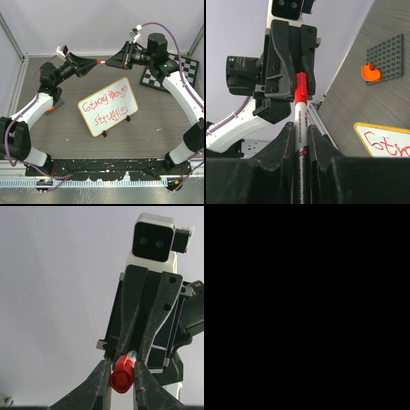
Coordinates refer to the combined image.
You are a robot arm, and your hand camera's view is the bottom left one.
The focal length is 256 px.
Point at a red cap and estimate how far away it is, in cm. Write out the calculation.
Position in the image: (121, 375)
Opposite edges: (117, 391), (129, 358)
Apparent size = √((129 - 117)² + (391 - 358)²) = 35 px
Real size ≈ 1.9 cm
Depth = focal length × real size / apparent size = 256 × 1.9 / 35 = 13.9 cm
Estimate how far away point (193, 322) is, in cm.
35.7
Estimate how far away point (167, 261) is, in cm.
27.8
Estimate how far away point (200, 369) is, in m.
0.876
